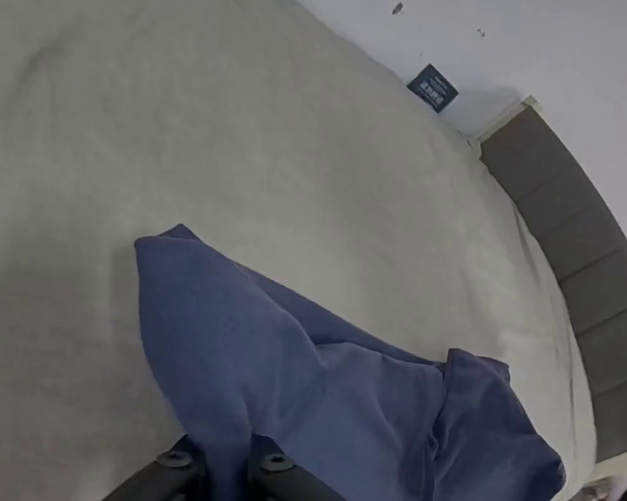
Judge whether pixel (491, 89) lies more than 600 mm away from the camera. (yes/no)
yes

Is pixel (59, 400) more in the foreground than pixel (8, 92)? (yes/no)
yes

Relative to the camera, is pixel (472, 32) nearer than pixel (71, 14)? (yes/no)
no

